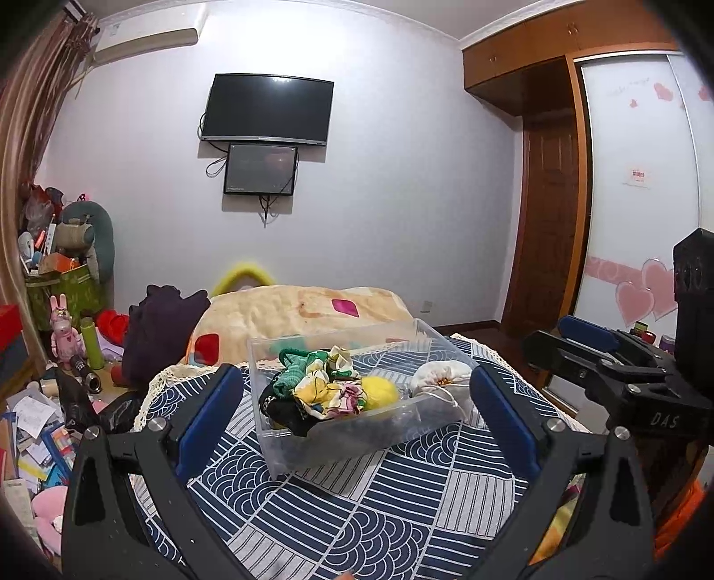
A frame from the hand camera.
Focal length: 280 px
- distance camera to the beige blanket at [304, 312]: 80.2 centimeters
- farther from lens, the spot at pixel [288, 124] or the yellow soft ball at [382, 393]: The spot at pixel [288, 124]
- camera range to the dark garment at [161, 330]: 59.9 centimeters
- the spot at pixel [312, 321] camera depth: 76.3 centimeters
